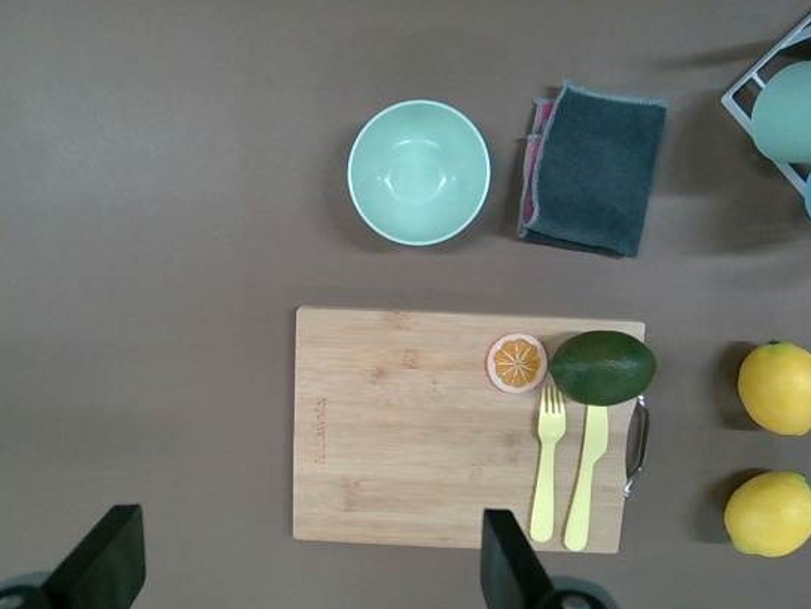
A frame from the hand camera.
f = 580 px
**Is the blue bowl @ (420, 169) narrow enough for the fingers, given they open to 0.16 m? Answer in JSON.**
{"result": true}

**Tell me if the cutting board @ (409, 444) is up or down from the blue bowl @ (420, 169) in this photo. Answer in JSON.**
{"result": "down"}

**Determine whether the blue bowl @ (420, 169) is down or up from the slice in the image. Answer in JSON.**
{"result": "up"}

